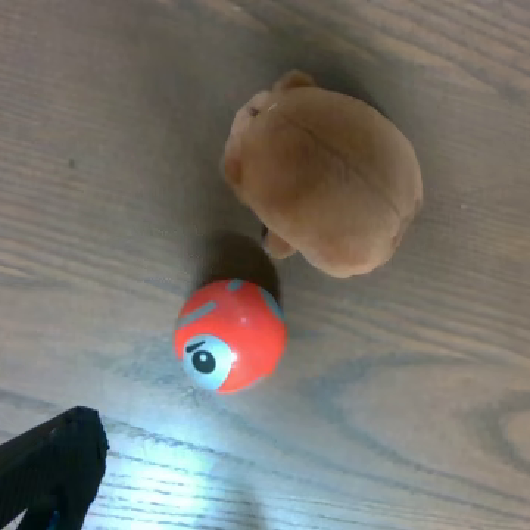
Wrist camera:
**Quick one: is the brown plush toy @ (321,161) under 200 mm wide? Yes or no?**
Yes

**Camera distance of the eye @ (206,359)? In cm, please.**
22.9 cm from the camera.

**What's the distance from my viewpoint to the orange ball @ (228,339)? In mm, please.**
It's 227 mm away.

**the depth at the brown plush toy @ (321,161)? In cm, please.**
About 22.3 cm from the camera.

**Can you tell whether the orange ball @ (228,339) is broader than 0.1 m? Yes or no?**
No

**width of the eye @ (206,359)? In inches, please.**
That'd be about 1.0 in.

